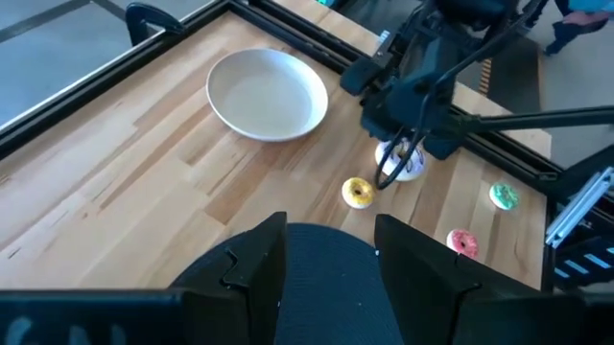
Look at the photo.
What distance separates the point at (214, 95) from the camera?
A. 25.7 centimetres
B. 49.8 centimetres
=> B
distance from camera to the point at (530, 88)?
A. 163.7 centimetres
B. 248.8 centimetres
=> B
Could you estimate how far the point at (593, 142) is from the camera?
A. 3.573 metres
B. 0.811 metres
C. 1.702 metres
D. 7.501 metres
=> C
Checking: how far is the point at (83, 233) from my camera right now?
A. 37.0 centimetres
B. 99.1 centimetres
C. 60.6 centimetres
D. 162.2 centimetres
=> A
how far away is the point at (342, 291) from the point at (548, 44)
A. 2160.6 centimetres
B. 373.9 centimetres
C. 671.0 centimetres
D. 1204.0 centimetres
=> B
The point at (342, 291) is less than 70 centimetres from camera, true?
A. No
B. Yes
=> B
